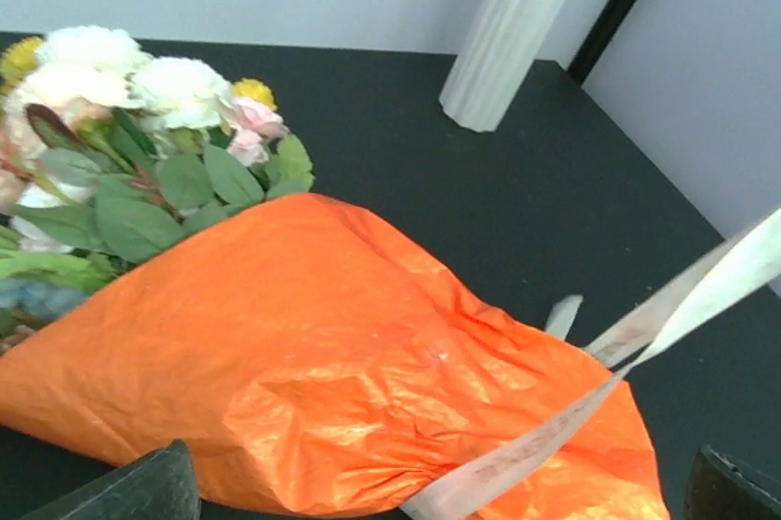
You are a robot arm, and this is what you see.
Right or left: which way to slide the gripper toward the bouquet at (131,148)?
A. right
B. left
B. left
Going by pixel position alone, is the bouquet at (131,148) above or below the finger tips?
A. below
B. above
B. above
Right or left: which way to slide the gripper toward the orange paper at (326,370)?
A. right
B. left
B. left
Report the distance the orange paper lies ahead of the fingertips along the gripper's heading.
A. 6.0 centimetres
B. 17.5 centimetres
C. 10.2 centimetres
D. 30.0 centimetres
B. 17.5 centimetres
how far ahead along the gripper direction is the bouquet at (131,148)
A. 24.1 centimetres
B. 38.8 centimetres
A. 24.1 centimetres
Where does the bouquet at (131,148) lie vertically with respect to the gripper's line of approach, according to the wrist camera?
Up by 1.5 centimetres
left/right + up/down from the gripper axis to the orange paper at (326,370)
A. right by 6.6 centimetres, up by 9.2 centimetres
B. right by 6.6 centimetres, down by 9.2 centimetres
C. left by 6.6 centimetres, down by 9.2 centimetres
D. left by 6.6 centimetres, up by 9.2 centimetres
C. left by 6.6 centimetres, down by 9.2 centimetres
